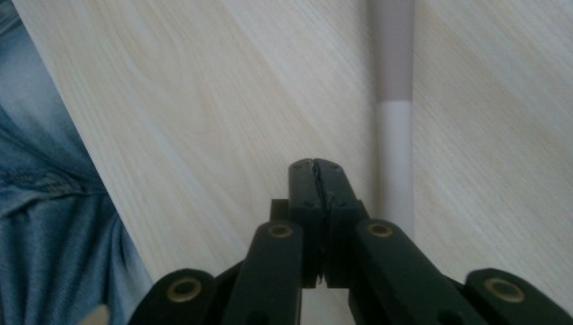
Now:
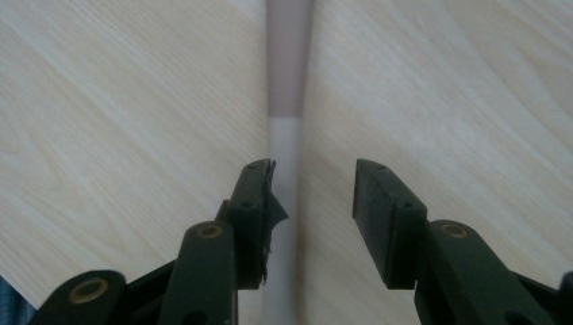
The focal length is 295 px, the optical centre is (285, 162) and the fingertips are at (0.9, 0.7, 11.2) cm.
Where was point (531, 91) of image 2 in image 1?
out of view
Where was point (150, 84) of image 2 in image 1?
[326, 55]
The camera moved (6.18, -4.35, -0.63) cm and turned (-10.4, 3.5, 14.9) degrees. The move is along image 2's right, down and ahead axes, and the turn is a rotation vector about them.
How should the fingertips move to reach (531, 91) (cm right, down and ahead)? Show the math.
Same point in image 1: out of view, so can't triangulate
Depth by eye: about 12.4 cm
Right of the camera: about 10.5 cm
Down from the camera: about -3.0 cm
From the fingertips = (right, down, depth) - fingertips = (10.5, -3.0, 12.4) - (0.9, 0.7, 11.2) = (9.6, -3.7, 1.2) cm
If I closed now, would that point be between the fingertips? no
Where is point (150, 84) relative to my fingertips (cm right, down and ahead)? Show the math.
Same point in image 1: (326, 55)
Lens distortion: small
Corrected for the turn = (326, 55) rotated by (10.4, -3.5, -14.9) degrees = (272, -15)
Shift in x = 272 - 150 = 122 px
Pixels from centre = 272 - 285 = -13 px
Depth = (focal length * move right - pixels from centre * move ahead) / shift = (295 * 6.18 - (-13) * (-0.63)) / 122 = (1823.1 - 8.19) / 122 = 1814.91 / 122 = 14.9 cm
Right of the camera = (x - centre x) * depth / focal length = (150 - 285) * 14.9 / 295 = -6.8 cm
Down from the camera = (y - centre y) * depth / focal length = (84 - 162) * 14.9 / 295 = -3.9 cm
From the fingertips = (right, down, depth) - fingertips = (-6.8, -3.9, 14.9) - (0.9, 0.7, 11.2) = (-7.7, -4.6, 3.7) cm
If I closed now, would that point be between the fingertips? no
